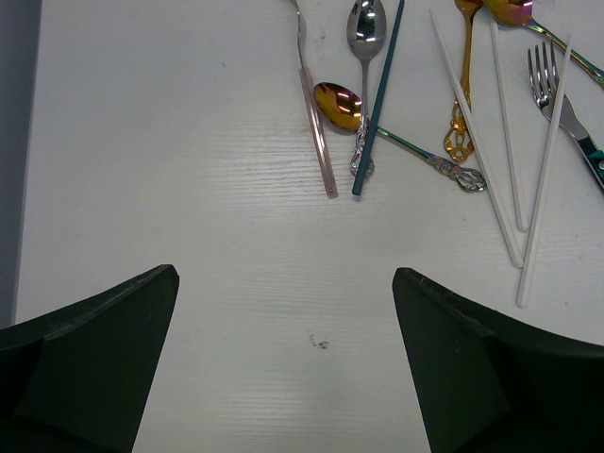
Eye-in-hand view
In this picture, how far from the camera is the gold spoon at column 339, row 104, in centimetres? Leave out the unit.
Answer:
30.7
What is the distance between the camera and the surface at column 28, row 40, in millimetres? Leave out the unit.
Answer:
369
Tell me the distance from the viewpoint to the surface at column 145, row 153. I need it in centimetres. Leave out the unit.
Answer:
33.9
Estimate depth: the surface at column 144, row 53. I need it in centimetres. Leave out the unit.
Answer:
35.2
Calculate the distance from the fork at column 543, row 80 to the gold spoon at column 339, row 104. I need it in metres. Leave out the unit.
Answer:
0.174
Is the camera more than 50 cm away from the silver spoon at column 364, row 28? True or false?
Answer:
false
